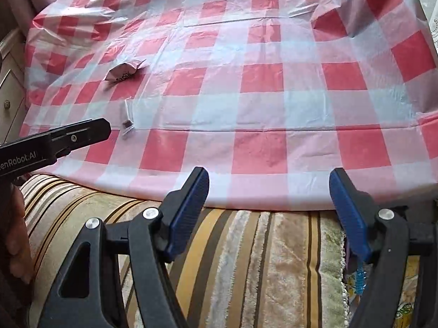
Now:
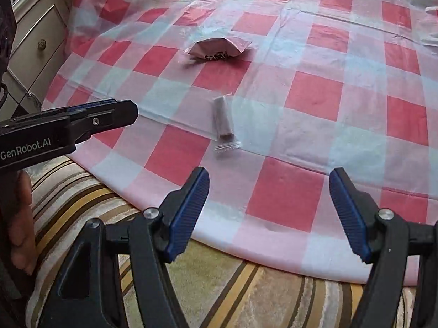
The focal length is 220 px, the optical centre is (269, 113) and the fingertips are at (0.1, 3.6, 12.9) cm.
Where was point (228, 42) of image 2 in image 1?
[128, 65]
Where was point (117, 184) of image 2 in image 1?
[70, 175]
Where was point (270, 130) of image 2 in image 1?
[153, 113]
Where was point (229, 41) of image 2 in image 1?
[128, 64]
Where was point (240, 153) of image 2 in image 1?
[136, 132]
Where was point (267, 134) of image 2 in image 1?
[151, 115]
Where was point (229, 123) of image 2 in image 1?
[127, 115]
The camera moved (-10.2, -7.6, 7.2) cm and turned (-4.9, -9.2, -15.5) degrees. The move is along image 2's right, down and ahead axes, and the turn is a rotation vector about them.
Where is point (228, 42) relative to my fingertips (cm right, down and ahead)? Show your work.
Match in image 1: (128, 65)
Lens distortion: too large to triangulate
Depth by eye ≈ 25.1 cm
Right of the camera ≈ -5.0 cm
Down from the camera ≈ -8.6 cm
From the fingertips = (right, down, depth) - fingertips = (-5.0, -8.6, 25.1) - (0.1, 3.6, 12.9) = (-5.1, -12.2, 12.2) cm
Between the fingers? no
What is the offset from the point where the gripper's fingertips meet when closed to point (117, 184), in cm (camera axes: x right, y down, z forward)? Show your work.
Match in image 1: (70, 175)
Lens distortion: too large to triangulate
Depth by eye ≈ 17.0 cm
Right of the camera ≈ -15.0 cm
Down from the camera ≈ 7.0 cm
From the fingertips = (right, down, depth) - fingertips = (-15.0, 7.0, 17.0) - (0.1, 3.6, 12.9) = (-15.1, 3.4, 4.1) cm
Between the fingers? no
